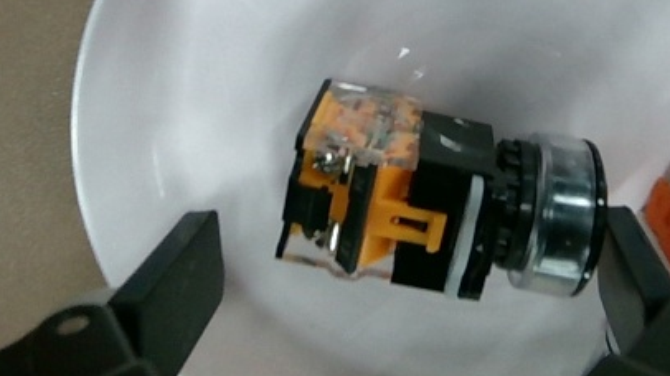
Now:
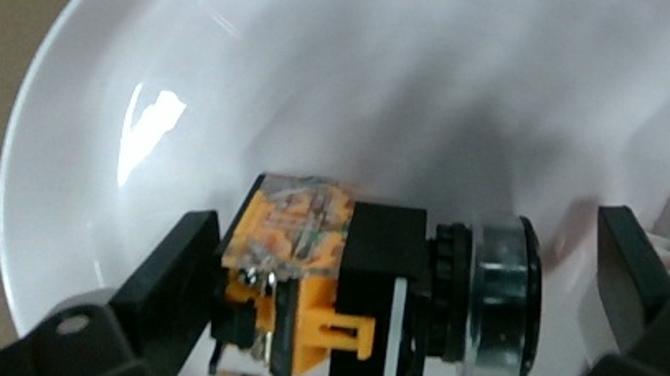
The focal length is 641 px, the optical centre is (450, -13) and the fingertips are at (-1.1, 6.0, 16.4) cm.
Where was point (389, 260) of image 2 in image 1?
[462, 161]
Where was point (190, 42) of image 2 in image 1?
out of view
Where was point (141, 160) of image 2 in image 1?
[211, 60]
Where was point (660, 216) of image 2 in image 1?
out of view
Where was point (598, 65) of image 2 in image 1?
[666, 2]
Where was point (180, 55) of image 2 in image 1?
out of view
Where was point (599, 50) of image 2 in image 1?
out of view
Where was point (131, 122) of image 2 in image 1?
[207, 22]
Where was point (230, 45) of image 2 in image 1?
out of view
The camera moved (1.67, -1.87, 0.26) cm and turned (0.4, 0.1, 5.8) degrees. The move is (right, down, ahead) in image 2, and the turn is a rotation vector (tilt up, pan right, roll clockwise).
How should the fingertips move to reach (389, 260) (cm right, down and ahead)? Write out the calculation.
In image 1: (462, 161)
Lens distortion: small
Without the rotation = (462, 161) rotated by (-0.4, -0.1, -5.8) degrees = (479, 164)
Disparity in y = 164 - 260 = -96 px
Pixels from centre = 164 - (-13) = 177 px
Depth = (focal length * move down - pixels from centre * move ahead) / disparity = (641 * (-1.87) - 177 * 0.26) / (-96) = (-1198.67 - 46.02) / (-96) = -1244.69 / (-96) = 13.0 cm
Right of the camera = (x - centre x) * depth / focal length = (389 - 450) * 13.0 / 641 = -1.2 cm
Down from the camera = (y - centre y) * depth / focal length = (260 - (-13)) * 13.0 / 641 = 5.5 cm
Offset = (right, down, depth) - fingertips = (-1.2, 5.5, 13.0) - (-1.1, 6.0, 16.4) = (-0.1, -0.5, -3.4) cm
Between the fingers? maybe
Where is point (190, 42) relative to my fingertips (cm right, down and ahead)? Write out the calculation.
In image 1: out of view, so can't triangulate
Depth ~ 14.6 cm
Right of the camera = (x - centre x) * depth / focal length = (190 - 450) * 14.6 / 641 = -5.9 cm
Down from the camera = (y - centre y) * depth / focal length = (42 - (-13)) * 14.6 / 641 = 1.3 cm
Offset = (right, down, depth) - fingertips = (-5.9, 1.3, 14.6) - (-1.1, 6.0, 16.4) = (-4.8, -4.7, -1.8) cm
Between the fingers? no
